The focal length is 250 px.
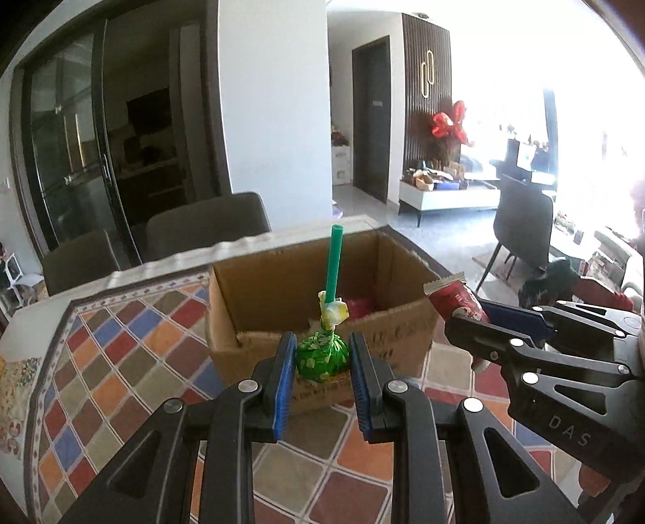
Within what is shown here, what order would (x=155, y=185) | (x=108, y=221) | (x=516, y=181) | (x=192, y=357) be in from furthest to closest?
(x=155, y=185) → (x=108, y=221) → (x=516, y=181) → (x=192, y=357)

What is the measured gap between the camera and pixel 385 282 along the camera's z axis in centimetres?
36.0

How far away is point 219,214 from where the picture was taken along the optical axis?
676mm

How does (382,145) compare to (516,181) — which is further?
(382,145)

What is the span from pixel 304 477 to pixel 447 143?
2.942m

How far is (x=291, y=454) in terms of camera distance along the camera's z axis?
0.226 m

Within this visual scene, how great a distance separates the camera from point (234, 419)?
0.206ft

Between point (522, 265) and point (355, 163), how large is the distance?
2645mm

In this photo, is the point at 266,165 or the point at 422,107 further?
the point at 422,107

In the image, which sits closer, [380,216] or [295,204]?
[295,204]

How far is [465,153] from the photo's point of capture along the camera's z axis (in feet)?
8.144

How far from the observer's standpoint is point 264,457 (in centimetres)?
22.1

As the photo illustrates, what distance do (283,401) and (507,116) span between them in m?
4.021

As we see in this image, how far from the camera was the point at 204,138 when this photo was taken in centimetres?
120.9

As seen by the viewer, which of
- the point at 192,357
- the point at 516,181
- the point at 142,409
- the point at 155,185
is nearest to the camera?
the point at 142,409

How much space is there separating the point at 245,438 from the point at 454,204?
2836mm

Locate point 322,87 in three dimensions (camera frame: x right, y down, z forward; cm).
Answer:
(-0.1, -98.3, 117.4)

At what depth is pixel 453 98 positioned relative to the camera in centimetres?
212.3

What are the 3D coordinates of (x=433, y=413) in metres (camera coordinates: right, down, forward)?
(0.037, 0.050, 0.067)

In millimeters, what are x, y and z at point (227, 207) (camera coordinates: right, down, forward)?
(-273, -159, 682)

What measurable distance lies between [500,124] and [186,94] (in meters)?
3.551

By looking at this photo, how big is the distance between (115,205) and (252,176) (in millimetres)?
899

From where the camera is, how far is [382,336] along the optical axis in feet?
0.727
